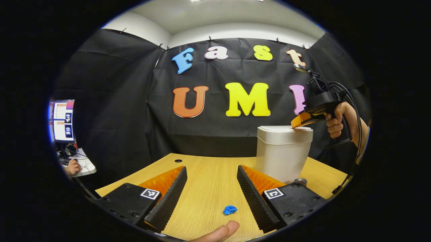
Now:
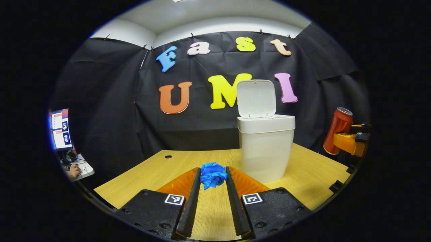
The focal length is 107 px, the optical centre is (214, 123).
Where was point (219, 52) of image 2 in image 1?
[236, 59]
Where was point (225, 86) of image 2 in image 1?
[242, 94]
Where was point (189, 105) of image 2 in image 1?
[203, 110]
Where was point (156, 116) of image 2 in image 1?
[168, 118]
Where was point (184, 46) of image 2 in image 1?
[201, 49]
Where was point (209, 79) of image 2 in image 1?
[226, 85]
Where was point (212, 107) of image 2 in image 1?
[227, 114]
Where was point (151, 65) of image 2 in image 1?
[166, 65]
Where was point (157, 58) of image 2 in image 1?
[173, 59]
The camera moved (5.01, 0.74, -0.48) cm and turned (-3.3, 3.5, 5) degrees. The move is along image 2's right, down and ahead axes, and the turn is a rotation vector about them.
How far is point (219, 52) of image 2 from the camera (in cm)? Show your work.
Same point in image 1: (236, 59)
Lens distortion: too large to triangulate
Depth ~ 73.9 cm
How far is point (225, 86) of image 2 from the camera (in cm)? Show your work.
Same point in image 1: (242, 94)
Lens distortion: too large to triangulate
Depth ~ 73.5 cm
